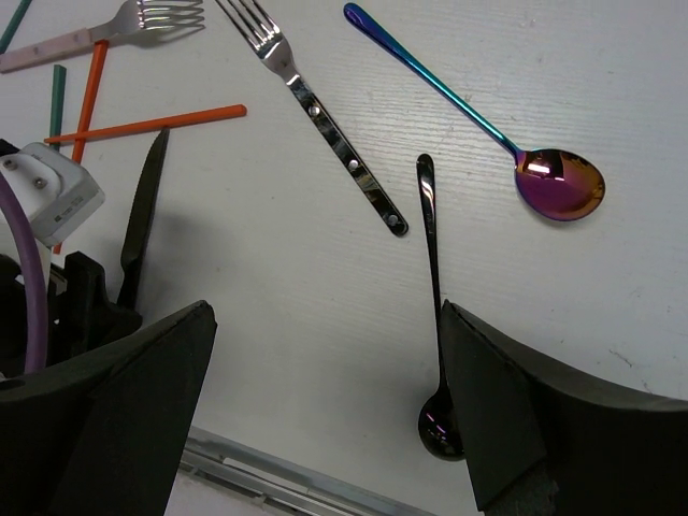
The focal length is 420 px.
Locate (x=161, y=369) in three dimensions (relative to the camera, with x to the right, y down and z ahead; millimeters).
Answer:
(-46, 27, 106)

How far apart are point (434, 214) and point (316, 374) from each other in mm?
144

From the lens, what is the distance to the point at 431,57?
27.5 cm

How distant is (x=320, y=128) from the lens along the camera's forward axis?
29.3 cm

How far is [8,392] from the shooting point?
0.07 m

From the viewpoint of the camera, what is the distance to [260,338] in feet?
1.06

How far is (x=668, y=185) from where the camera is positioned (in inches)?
9.57

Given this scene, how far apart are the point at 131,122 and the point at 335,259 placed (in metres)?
0.21

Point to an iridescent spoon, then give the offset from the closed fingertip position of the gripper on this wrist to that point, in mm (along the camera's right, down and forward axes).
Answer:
[473, 113], offset (89, -113, 119)

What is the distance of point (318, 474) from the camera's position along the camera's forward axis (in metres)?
0.32

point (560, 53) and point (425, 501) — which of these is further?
point (425, 501)

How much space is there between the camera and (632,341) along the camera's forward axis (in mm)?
253

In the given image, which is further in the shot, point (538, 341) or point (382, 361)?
point (382, 361)

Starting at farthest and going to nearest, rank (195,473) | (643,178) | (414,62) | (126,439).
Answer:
(195,473), (414,62), (643,178), (126,439)

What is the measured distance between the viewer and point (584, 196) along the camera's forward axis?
0.754 feet

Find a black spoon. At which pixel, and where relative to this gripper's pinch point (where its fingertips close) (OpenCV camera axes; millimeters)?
(434, 270), offset (67, -13, 131)

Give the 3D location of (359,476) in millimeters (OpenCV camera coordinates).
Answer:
(11, 157, 309)

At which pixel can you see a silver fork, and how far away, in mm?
[324, 123], 292 mm

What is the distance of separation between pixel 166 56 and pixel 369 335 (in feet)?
0.88

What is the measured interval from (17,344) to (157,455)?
192 mm
